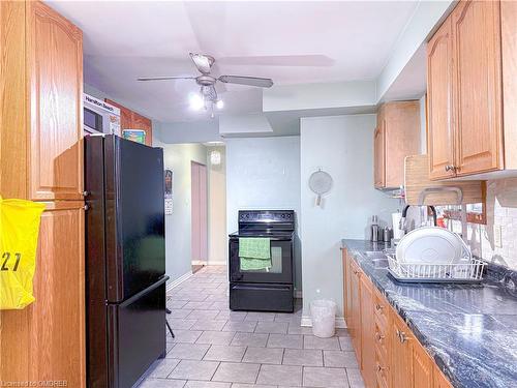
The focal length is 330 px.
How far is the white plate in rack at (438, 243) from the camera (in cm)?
171.4
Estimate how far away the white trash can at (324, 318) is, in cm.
308.3
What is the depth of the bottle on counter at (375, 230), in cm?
316.0
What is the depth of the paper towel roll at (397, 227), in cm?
288.3
